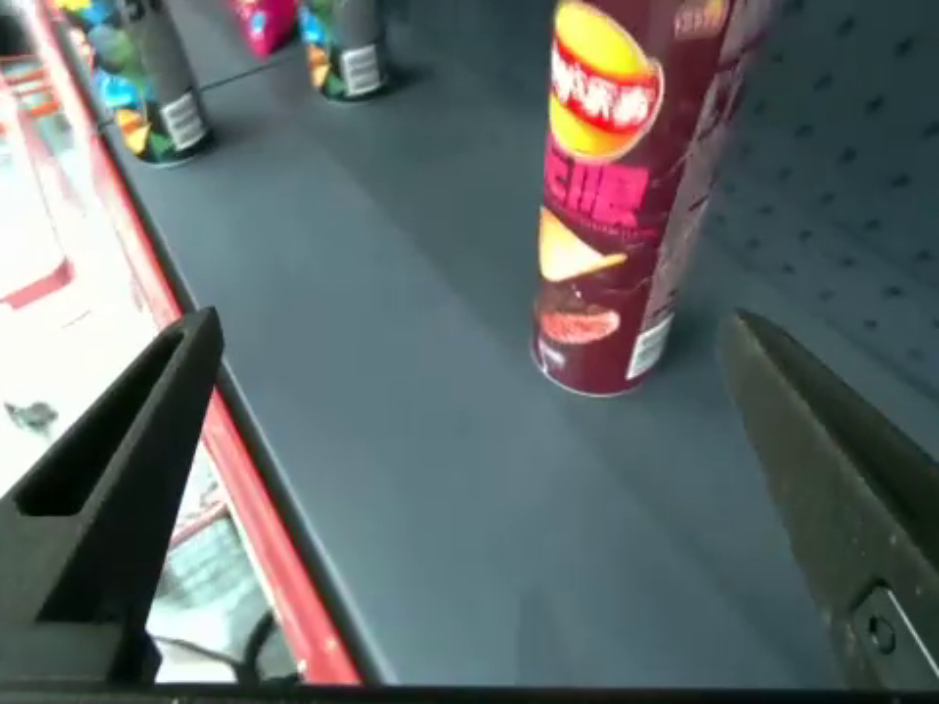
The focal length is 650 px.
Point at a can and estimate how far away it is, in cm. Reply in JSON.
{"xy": [351, 49], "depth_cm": 47.3}
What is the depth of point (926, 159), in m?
0.270
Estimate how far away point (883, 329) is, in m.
0.316
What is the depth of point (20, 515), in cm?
7.7
